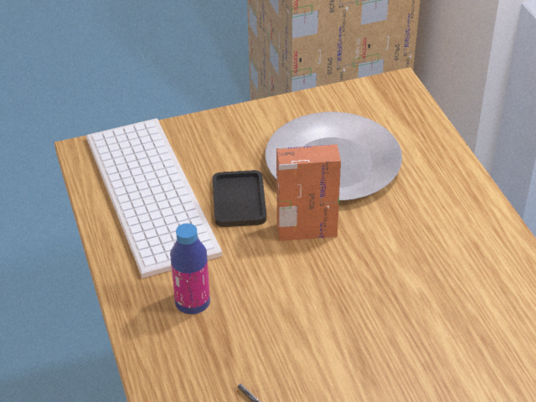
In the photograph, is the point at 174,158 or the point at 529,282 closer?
the point at 529,282

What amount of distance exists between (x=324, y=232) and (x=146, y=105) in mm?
1848

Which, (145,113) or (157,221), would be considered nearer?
(157,221)

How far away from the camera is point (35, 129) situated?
3.349m

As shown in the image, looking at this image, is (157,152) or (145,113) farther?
(145,113)

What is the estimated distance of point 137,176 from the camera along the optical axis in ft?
5.839

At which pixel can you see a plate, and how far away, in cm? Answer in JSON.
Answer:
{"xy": [357, 146], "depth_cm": 185.2}

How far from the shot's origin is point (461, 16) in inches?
107.14

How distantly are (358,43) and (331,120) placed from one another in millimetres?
1018

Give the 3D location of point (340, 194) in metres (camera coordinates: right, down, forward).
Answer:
(0.119, -0.010, 1.745)

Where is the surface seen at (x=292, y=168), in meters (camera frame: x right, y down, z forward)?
(0.037, -0.048, 1.586)

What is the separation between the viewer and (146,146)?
1836 mm

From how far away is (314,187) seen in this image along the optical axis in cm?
161.5

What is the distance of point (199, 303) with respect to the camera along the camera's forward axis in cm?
156.6

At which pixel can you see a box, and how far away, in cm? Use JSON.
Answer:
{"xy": [307, 192], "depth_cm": 162.1}

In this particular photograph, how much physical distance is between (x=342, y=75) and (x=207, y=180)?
3.928ft

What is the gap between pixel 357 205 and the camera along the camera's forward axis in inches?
68.76

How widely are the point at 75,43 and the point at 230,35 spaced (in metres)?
0.539

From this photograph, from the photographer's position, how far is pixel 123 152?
1.827m
